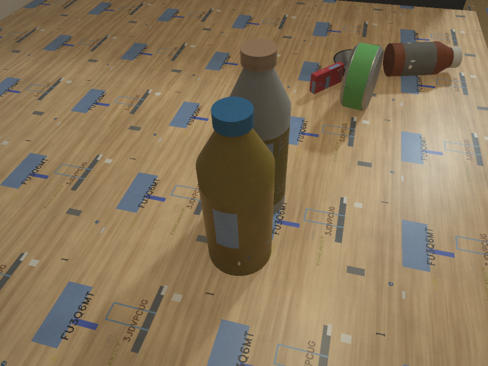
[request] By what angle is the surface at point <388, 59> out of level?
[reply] 90 degrees
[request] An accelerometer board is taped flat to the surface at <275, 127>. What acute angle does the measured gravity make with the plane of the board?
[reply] 0 degrees
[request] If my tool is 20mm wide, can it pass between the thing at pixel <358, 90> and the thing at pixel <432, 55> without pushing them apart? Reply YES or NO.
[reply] YES
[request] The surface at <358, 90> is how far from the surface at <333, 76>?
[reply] 93mm
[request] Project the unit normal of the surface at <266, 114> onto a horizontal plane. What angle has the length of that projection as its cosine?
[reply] 24 degrees
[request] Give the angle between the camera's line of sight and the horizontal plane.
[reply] 46 degrees
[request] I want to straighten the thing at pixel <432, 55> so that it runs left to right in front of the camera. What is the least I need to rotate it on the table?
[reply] 2 degrees
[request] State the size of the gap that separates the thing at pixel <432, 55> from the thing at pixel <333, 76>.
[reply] 71mm
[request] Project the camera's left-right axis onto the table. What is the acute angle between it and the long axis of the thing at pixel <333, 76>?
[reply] 35 degrees
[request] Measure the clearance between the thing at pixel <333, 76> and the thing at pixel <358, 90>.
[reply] 20mm
